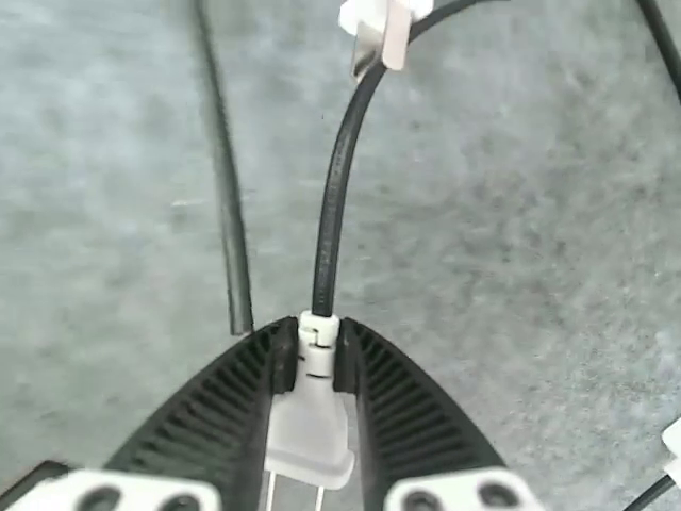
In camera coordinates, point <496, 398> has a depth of 198 mm.
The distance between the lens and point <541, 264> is 181 mm.
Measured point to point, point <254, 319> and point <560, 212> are 118 mm apart.
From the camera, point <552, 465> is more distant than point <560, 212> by 36 mm.
